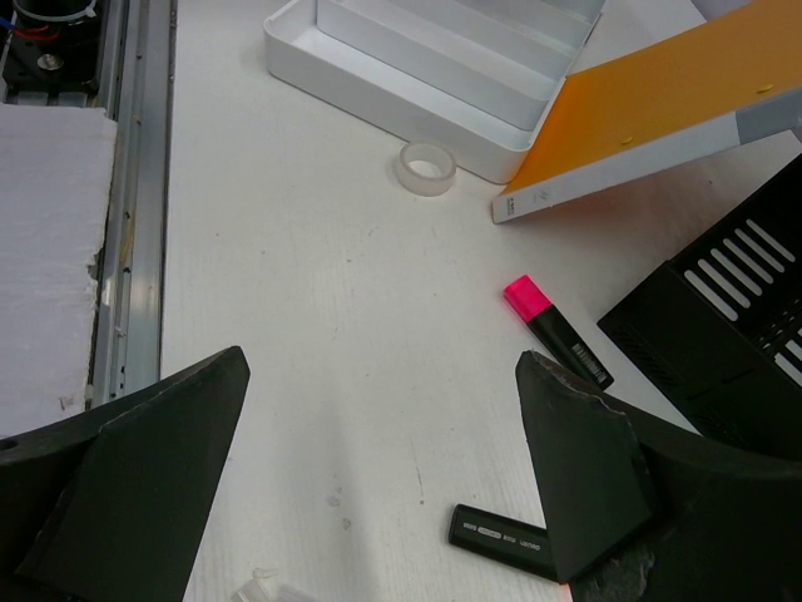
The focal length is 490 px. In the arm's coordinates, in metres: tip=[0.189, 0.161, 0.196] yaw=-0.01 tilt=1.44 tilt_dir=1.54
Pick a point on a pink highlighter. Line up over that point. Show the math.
Pink highlighter: at (530, 304)
Going straight down, the gripper lands at: (330, 486)
Error right in the picture ~ 0.140 m
Error up in the picture ~ 0.138 m
Picture right, in the arm's axes = (cos(yaw), sin(yaw)) = (cos(-0.01), sin(-0.01)) = (1.000, -0.010)
Picture up, in the arm's axes = (-sin(yaw), cos(yaw)) = (0.010, 1.000)
Move = error right * picture right + error up * picture up = 0.140 * (1.000, -0.010) + 0.138 * (0.010, 1.000) = (0.141, 0.137) m
New position = tip + move = (0.189, 0.161) + (0.141, 0.137) = (0.330, 0.298) m
Length of the move = sqrt(0.141**2 + 0.137**2) = 0.197 m
Lined up before the move (within 0.02 m)? 0.197 >= 0.02, so no
